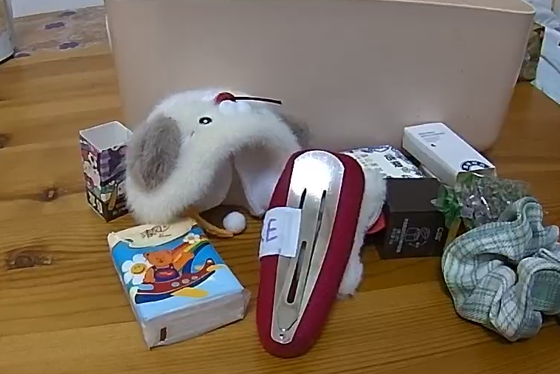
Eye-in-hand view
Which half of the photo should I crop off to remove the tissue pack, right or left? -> left
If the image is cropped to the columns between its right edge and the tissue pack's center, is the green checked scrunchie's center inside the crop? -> yes
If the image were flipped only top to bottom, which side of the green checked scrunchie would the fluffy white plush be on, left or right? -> left
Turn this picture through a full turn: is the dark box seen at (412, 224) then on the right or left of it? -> right
